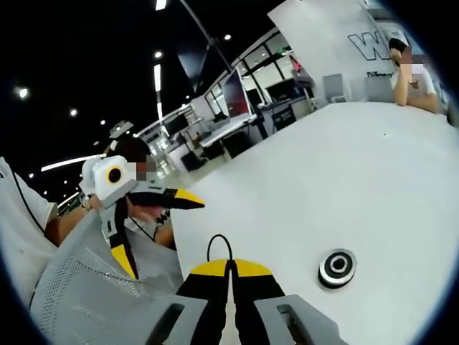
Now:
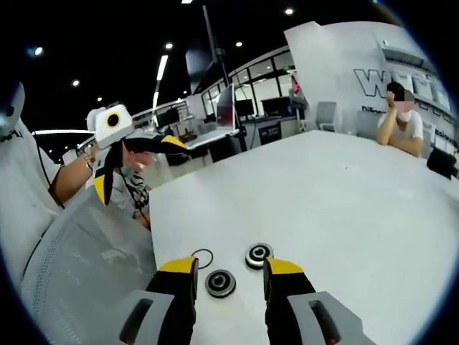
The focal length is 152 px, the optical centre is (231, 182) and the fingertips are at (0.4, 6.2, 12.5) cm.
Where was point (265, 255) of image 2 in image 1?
[347, 267]
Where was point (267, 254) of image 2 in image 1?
[350, 264]
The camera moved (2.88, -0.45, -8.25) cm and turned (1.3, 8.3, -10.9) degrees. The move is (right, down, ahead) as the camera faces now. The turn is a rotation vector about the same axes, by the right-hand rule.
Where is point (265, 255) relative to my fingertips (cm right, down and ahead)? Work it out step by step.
In image 1: (347, 267)
Lens distortion: too large to triangulate
Estimated depth ≈ 19.6 cm
Right of the camera ≈ 4.8 cm
Down from the camera ≈ 10.4 cm
Offset = (right, down, depth) − fingertips = (4.8, 10.4, 19.6) − (0.4, 6.2, 12.5) = (4.4, 4.2, 7.1) cm
If I closed now, would that point be between the fingertips? no
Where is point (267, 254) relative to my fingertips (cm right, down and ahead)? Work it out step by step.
In image 1: (350, 264)
Lens distortion: too large to triangulate
Estimated depth ≈ 19.6 cm
Right of the camera ≈ 5.2 cm
Down from the camera ≈ 10.2 cm
Offset = (right, down, depth) − fingertips = (5.2, 10.2, 19.6) − (0.4, 6.2, 12.5) = (4.8, 4.0, 7.1) cm
If I closed now, would that point be between the fingertips? no
